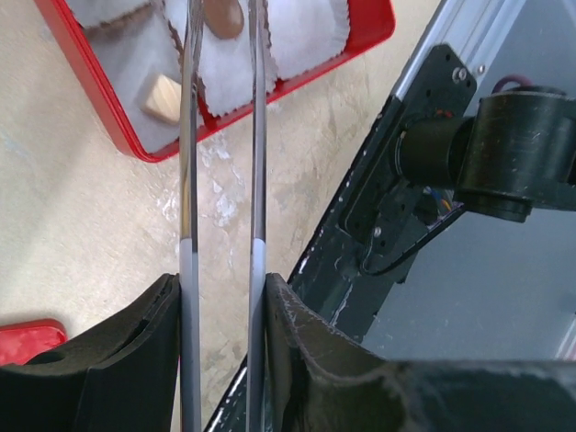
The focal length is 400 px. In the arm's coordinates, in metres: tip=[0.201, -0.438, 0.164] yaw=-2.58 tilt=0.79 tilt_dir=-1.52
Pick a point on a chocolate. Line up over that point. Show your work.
Chocolate: pixel (223, 14)
Going straight down, the gripper lands at: (138, 219)
Offset right in the picture ≈ 0.055 m
Offset up in the picture ≈ 0.138 m
Picture right, in the arm's axes = (cos(yaw), sin(yaw)) = (cos(-2.58), sin(-2.58)) = (-0.846, -0.533)
Picture up, in the arm's axes = (-sin(yaw), cos(yaw)) = (0.533, -0.846)
Move = offset right × picture right + offset up × picture up = 0.055 × (-0.846, -0.533) + 0.138 × (0.533, -0.846) = (0.027, -0.146) m
Target = tip + move = (0.201, -0.438) + (0.027, -0.146) = (0.228, -0.584) m
Distance to move = √(0.027² + (-0.146)²) = 0.148 m
Lined up before moving (within 0.02 m)? 0.148 ≥ 0.02, so no
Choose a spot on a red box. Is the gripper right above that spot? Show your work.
Red box: pixel (372, 20)
Going straight down, the gripper lands at: (138, 219)
Offset right in the picture ≈ 0.159 m
Offset up in the picture ≈ 0.141 m
Picture right, in the arm's axes = (cos(yaw), sin(yaw)) = (cos(-2.58), sin(-2.58)) = (-0.846, -0.533)
Picture up, in the arm's axes = (-sin(yaw), cos(yaw)) = (0.533, -0.846)
Move = offset right × picture right + offset up × picture up = 0.159 × (-0.846, -0.533) + 0.141 × (0.533, -0.846) = (-0.059, -0.204) m
Target = tip + move = (0.201, -0.438) + (-0.059, -0.204) = (0.142, -0.642) m
Distance to move = √((-0.059)² + (-0.204)²) = 0.212 m
Lined up (within 0.02 m)? 0.212 ≥ 0.02, so no
